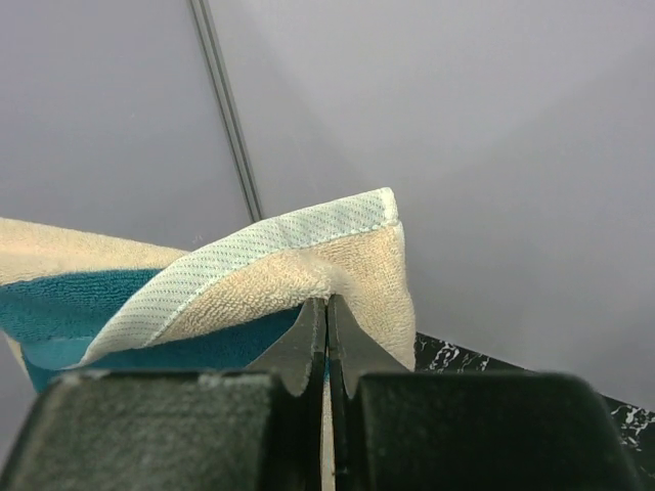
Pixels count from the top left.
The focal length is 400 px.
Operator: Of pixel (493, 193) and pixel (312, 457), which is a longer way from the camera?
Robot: Looks like pixel (493, 193).
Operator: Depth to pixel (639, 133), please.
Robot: 52.1 cm, roughly.
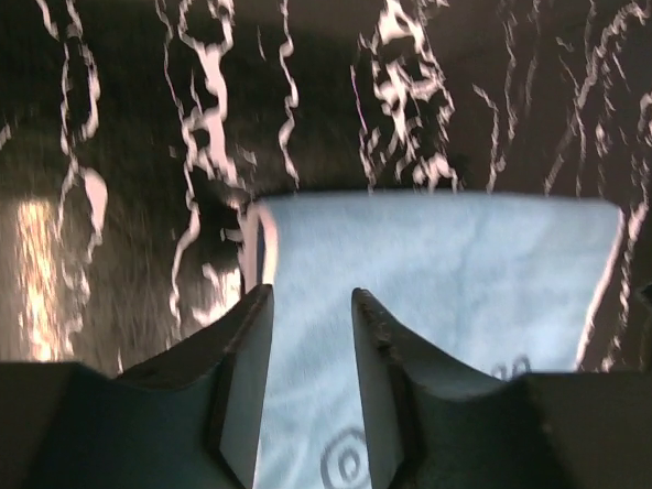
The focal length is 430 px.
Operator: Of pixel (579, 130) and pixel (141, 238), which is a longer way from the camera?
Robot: Looks like pixel (579, 130).
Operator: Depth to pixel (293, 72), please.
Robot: 21.2 cm, roughly.
